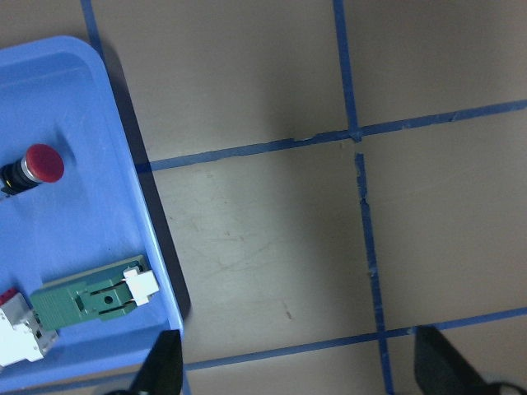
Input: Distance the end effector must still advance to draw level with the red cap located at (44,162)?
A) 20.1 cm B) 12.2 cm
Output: A)
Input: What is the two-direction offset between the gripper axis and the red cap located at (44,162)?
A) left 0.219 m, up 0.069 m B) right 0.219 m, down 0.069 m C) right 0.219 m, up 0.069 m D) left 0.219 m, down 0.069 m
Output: A)
